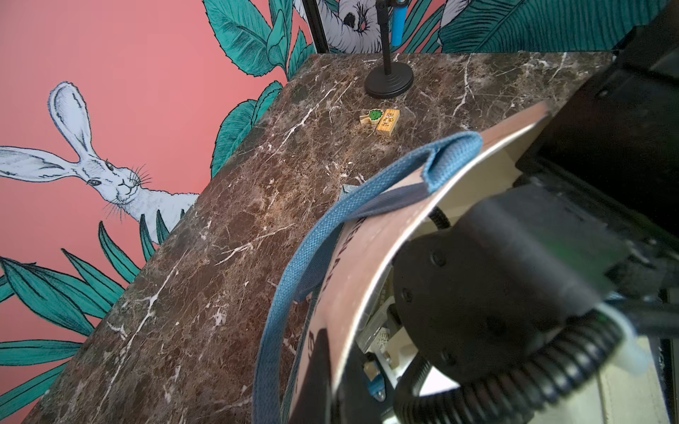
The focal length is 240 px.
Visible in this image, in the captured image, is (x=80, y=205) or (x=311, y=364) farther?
(x=80, y=205)

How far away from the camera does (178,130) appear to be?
506mm

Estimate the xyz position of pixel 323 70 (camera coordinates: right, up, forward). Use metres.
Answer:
(-0.031, 0.375, 0.709)

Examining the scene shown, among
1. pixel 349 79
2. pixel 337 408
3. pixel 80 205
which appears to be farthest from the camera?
pixel 349 79

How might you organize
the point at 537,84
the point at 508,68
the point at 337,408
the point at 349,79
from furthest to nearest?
the point at 349,79
the point at 508,68
the point at 537,84
the point at 337,408

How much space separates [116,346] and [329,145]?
54.2 cm

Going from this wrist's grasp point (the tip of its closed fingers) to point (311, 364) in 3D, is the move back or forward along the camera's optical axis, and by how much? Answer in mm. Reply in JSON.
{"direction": "back", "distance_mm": 21}

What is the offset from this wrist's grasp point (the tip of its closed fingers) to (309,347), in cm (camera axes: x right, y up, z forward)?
(-1.0, -0.2, -0.1)

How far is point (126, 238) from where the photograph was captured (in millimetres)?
472

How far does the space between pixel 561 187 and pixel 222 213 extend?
0.55 metres

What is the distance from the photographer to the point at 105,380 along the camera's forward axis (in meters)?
0.40

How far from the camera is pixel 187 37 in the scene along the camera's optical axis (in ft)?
1.58

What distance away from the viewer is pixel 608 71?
8.4cm

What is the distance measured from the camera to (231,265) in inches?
17.69

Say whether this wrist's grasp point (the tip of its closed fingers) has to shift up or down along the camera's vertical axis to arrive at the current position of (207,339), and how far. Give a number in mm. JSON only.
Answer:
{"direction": "down", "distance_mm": 156}

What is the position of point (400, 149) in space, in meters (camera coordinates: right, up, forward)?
(0.132, 0.104, 0.473)

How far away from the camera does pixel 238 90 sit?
60.1 centimetres

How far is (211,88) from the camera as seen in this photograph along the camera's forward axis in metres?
0.54

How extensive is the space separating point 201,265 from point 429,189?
497 millimetres

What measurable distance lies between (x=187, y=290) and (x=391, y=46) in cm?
66.2

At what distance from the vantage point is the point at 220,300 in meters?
0.42

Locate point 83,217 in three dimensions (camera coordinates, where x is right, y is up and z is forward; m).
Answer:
(-0.433, -0.020, 0.412)

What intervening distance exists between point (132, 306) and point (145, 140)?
12.05 inches

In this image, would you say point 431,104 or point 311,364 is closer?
point 311,364

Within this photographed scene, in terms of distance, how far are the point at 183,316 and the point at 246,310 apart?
0.13m

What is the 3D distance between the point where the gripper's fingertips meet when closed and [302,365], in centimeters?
1.7

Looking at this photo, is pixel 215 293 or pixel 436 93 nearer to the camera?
pixel 215 293
